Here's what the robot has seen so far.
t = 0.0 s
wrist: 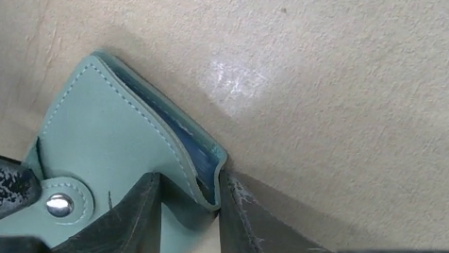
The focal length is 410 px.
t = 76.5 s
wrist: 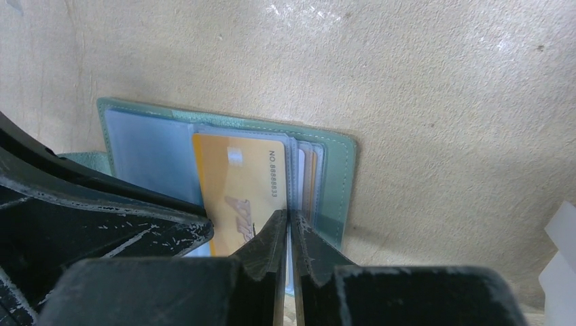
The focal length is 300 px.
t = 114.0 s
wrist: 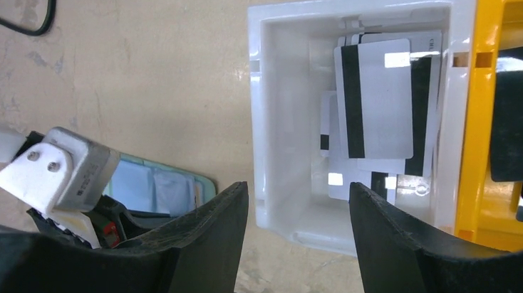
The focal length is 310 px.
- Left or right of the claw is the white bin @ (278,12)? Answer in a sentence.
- The white bin @ (278,12) lies to the gripper's left.
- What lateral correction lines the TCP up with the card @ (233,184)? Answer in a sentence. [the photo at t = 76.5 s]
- Measured left/right from the fingertips, the card @ (233,184) sits 3.0 centimetres left.
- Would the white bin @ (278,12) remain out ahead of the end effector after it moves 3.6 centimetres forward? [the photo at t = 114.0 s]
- Yes.
